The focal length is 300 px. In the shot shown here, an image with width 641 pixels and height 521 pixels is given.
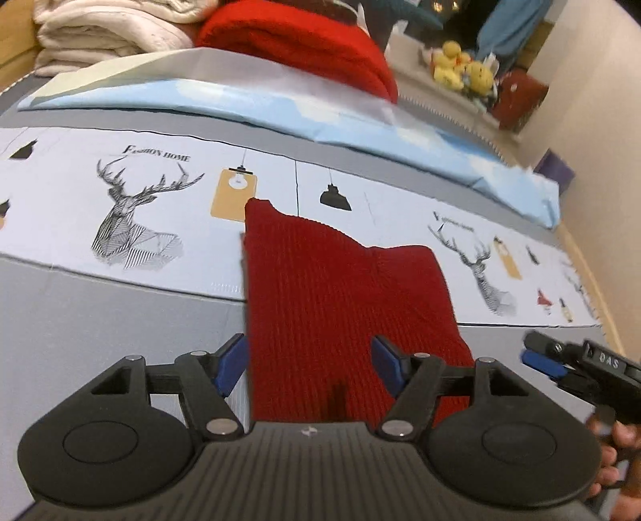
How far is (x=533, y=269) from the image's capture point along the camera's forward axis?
0.637 metres

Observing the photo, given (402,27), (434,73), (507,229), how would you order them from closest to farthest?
1. (507,229)
2. (434,73)
3. (402,27)

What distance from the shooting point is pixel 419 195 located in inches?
24.48

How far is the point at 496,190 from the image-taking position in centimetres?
78.5

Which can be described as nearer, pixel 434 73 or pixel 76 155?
pixel 76 155

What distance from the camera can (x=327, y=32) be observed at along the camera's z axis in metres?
0.562

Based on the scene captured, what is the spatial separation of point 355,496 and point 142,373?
0.234 ft

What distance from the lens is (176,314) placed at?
29.3 cm

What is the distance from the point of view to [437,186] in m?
0.687

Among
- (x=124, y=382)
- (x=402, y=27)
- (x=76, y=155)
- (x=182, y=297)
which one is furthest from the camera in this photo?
(x=402, y=27)

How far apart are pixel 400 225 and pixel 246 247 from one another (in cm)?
29.6

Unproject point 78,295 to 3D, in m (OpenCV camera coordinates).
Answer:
(-0.260, 0.031, 0.256)

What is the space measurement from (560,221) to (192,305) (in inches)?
51.34

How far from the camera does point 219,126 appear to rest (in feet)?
1.769

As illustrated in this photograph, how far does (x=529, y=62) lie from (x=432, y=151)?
1539 mm

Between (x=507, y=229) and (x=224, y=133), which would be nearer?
(x=224, y=133)

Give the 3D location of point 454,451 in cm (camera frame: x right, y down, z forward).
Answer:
(3.0, 3.9, 4.9)

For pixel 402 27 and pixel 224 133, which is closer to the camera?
pixel 224 133

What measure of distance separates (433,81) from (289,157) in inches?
42.05

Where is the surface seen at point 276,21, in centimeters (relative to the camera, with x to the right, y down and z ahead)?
(-8.3, -57.8, 51.9)

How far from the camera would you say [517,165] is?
120.1 centimetres

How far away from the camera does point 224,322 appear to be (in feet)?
1.009

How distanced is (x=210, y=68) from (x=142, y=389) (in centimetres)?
72.8
